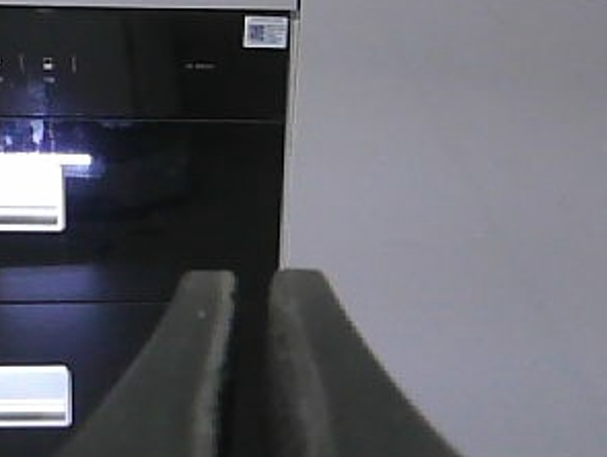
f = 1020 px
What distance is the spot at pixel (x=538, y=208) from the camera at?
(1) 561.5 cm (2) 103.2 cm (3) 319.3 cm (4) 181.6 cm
2
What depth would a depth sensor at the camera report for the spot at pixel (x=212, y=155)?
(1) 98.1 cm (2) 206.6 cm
1
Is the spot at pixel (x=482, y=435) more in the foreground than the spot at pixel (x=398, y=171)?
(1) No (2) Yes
1
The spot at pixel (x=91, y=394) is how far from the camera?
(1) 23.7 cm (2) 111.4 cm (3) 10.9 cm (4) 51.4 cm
2
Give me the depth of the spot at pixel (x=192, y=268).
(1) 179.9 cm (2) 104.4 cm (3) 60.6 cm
2
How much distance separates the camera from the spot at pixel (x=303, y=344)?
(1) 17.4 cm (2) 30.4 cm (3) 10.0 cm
3
